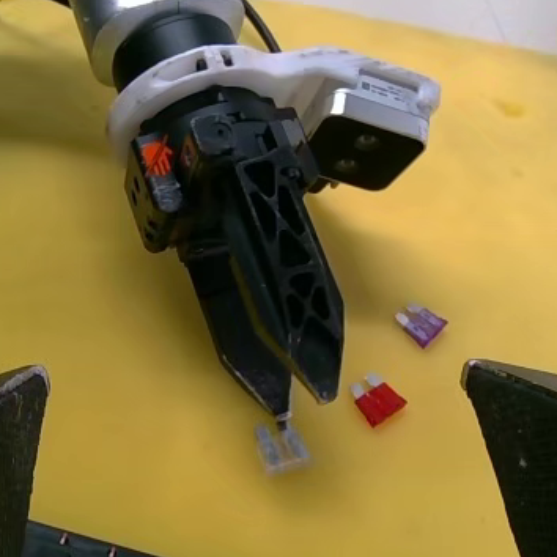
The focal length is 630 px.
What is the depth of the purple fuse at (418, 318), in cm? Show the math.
Actual size ≈ 1.7 cm
Opposite edges: (407, 307), (435, 335)
Apparent size = √((435 - 407)² + (335 - 307)²) = 40 px
Depth = focal length · actual size / apparent size = 630 · 1.7 / 40 = 26.8 cm
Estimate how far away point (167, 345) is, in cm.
23.7
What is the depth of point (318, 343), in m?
0.189
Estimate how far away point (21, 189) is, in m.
0.264
